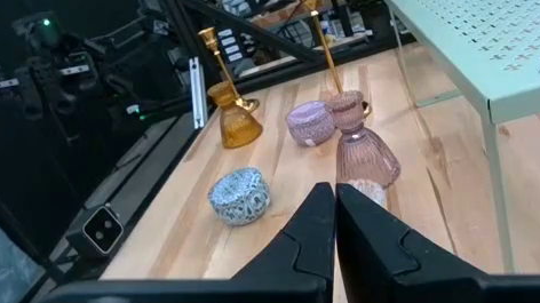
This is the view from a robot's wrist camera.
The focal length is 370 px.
The distance from the camera to pixel x=135, y=126 comes out to 897 millimetres.
The distance of pixel x=135, y=126 from pixel x=412, y=94 is about 650 millimetres.
From the viewpoint of this photo, pixel x=192, y=229 is 432 millimetres away.
The z-distance from the camera to pixel x=22, y=148 is 2342 millimetres.
Measured from the camera, pixel x=124, y=49 is 899 millimetres away.
